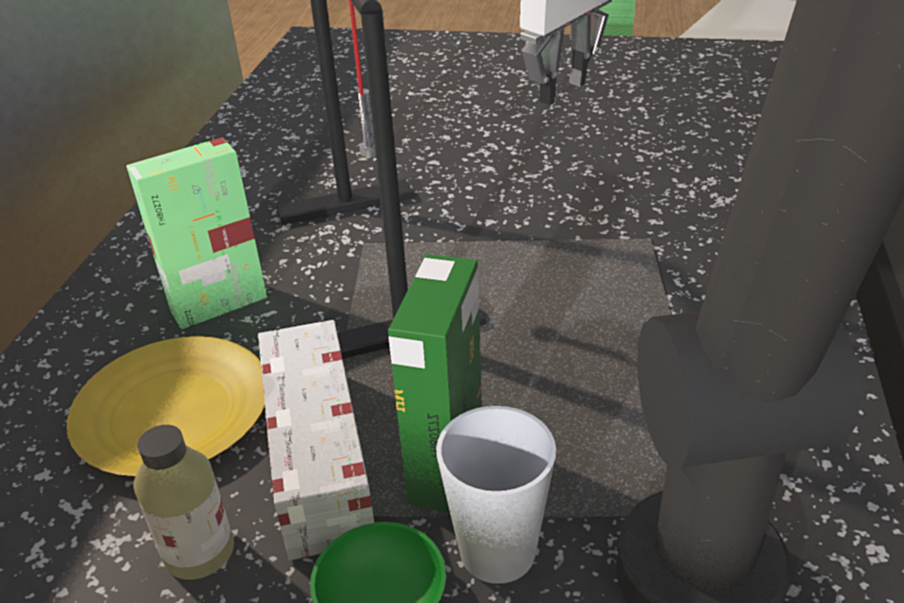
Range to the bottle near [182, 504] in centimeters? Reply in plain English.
About 60.1 cm from the camera.
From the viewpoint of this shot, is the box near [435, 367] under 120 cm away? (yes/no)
yes
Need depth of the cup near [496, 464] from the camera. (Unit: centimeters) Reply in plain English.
It's about 64.5 cm away.
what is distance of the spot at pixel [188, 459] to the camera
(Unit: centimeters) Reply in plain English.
Somewhere near 60.6 cm.
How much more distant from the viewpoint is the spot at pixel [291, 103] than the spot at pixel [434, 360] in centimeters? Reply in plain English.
Estimated 70.6 cm.
